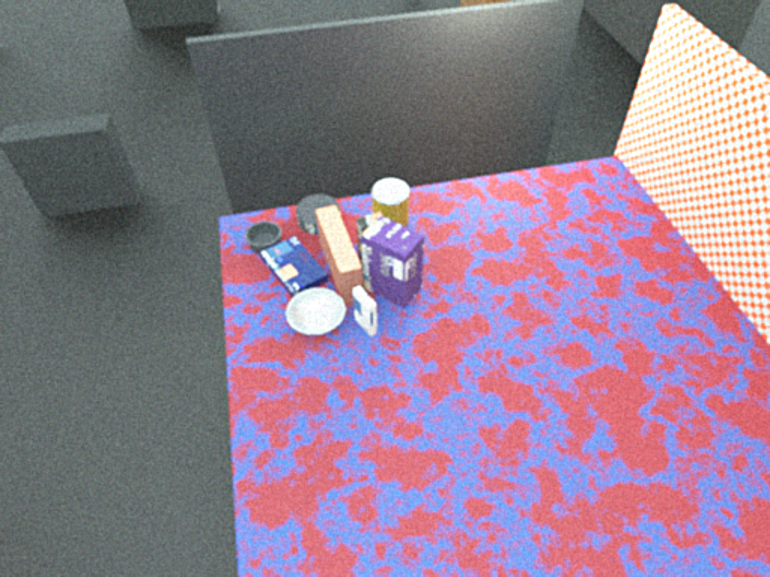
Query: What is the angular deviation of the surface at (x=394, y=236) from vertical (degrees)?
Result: Approx. 90°
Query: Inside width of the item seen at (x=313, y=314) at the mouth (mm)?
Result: Approx. 92 millimetres
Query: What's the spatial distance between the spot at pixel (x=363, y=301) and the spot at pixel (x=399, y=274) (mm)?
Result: Approx. 76 millimetres
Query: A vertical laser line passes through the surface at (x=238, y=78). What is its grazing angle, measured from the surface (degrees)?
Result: Approx. 0°
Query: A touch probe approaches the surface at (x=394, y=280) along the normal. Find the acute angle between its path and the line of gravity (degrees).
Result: Approx. 90°
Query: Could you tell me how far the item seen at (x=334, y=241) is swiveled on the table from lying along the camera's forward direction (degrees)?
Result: Approx. 18°
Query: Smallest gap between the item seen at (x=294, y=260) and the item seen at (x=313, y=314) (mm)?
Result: Approx. 17 millimetres
